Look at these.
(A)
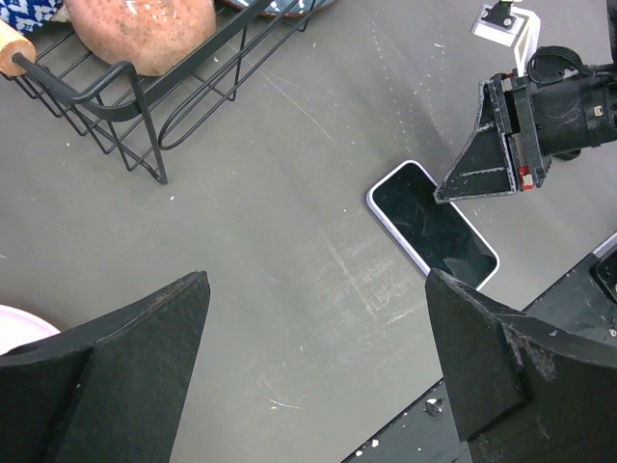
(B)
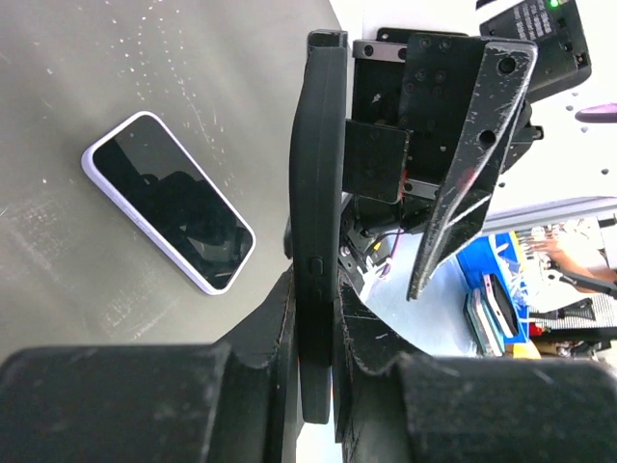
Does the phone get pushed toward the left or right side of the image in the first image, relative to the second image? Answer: right
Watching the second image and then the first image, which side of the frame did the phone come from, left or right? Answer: left
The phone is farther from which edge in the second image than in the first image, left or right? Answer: right
